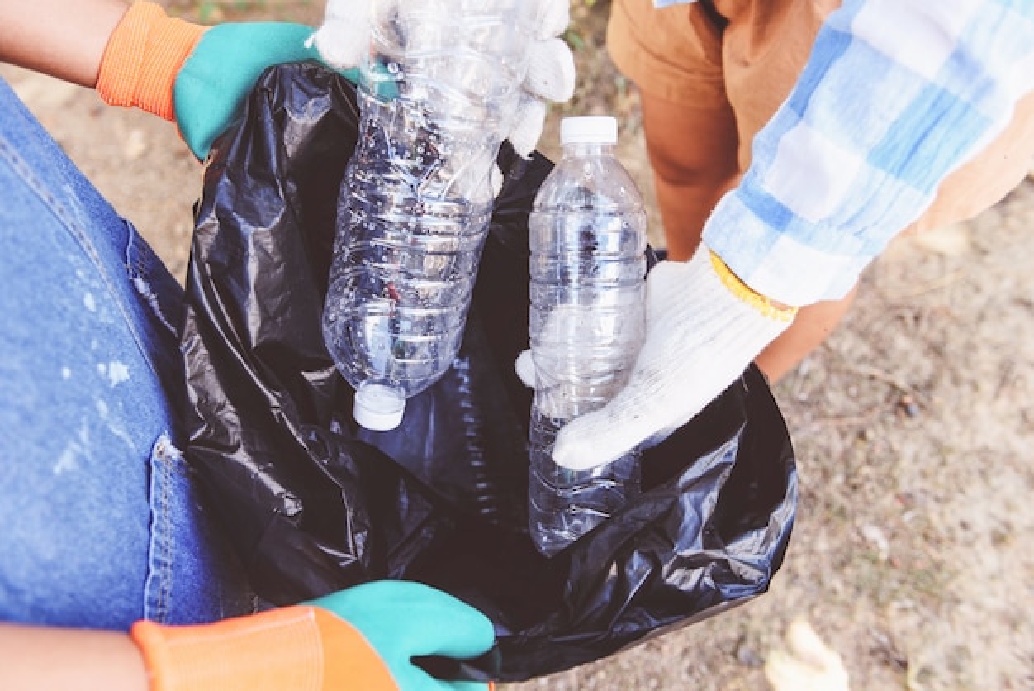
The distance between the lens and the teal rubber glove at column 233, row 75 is 65 cm.
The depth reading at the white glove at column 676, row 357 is 61 cm.
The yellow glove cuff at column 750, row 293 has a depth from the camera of 59 cm.
